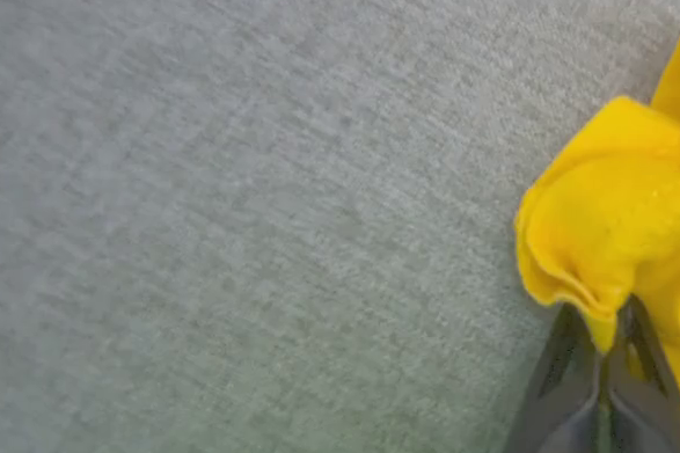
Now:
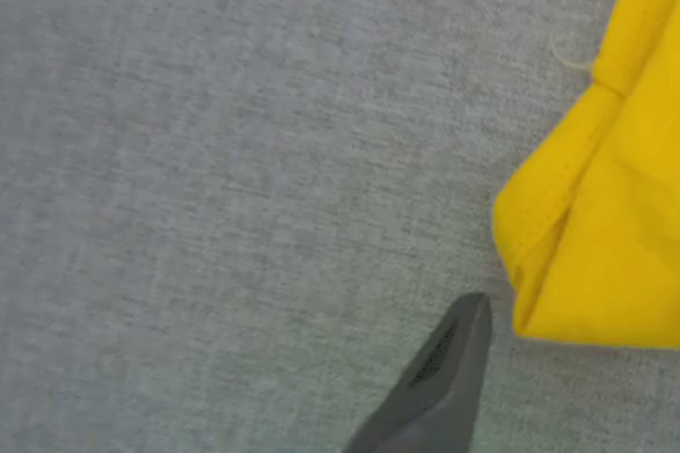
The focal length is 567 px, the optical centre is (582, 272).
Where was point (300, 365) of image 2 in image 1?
[229, 81]
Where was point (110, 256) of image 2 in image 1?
out of view
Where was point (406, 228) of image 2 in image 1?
out of view
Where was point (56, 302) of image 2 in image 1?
out of view
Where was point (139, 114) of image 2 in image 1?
out of view
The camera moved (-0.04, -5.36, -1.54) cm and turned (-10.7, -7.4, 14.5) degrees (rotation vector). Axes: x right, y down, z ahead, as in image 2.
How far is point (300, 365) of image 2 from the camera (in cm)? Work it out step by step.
Match in image 1: (229, 81)
Lens distortion: small
Without the rotation = (229, 81) rotated by (10.7, 7.4, -14.5) degrees = (256, 63)
Disparity in y = 63 − 365 = -302 px
Pixels from centre = 63 − 272 = -209 px
Depth = (focal length × move down − pixels from centre × move ahead) / disparity = (567 × (-5.36) − (-209) × (-1.54)) / (-302) = (-3039.12 − 321.86) / (-302) = -3360.98 / (-302) = 11.1 cm
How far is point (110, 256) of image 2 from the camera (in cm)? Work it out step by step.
Match in image 1: out of view, so can't triangulate
Depth ≈ 10.9 cm
